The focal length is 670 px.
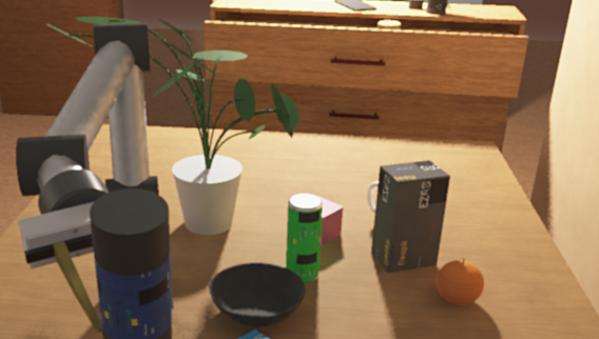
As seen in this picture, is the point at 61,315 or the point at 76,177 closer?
the point at 76,177

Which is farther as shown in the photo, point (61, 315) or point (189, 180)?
point (189, 180)

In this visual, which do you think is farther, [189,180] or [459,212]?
[459,212]

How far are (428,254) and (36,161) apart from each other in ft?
2.12

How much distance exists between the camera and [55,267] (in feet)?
3.48

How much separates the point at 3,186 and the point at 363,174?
5.936 ft

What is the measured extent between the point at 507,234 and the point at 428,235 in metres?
0.22

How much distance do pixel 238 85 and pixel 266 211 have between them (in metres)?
0.26

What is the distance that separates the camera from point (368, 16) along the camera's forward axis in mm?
1820

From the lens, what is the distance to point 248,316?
90.0cm

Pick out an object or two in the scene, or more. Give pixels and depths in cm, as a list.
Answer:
- can (304, 236): 101.6 cm
- bowl (257, 293): 101.4 cm
- bottle (134, 287): 51.0 cm

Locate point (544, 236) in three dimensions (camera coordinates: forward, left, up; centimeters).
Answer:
(123.0, -43.5, -12.0)

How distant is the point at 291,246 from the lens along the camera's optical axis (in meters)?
1.03

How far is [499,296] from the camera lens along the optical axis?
1.05 meters

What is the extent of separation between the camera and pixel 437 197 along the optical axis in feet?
3.49

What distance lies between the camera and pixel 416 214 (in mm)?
1064

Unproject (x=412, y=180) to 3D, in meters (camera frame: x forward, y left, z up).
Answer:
(1.035, -0.171, -0.017)

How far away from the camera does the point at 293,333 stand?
93.9 centimetres
